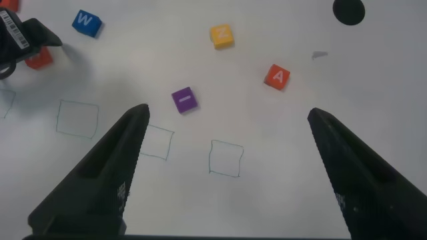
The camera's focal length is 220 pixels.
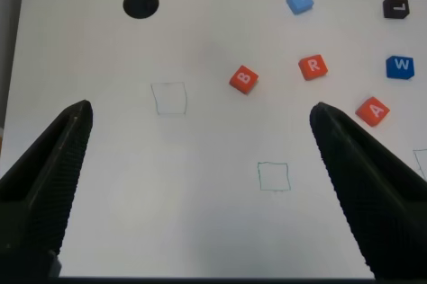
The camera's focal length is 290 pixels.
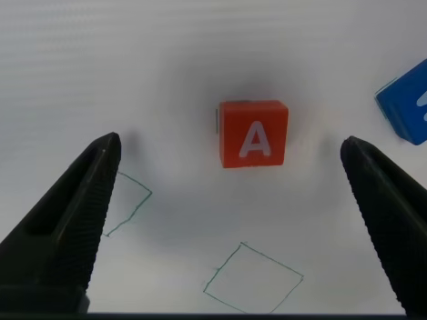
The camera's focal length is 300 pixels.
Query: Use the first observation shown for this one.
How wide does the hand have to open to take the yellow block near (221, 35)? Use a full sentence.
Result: The real width of the yellow block near (221, 35) is roughly 36 millimetres.
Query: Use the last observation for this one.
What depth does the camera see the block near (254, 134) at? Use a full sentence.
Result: Seen from the camera, the block near (254, 134) lies at a depth of 134 millimetres.
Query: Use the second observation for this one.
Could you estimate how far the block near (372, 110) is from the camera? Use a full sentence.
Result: The range from the camera to the block near (372, 110) is 398 millimetres.
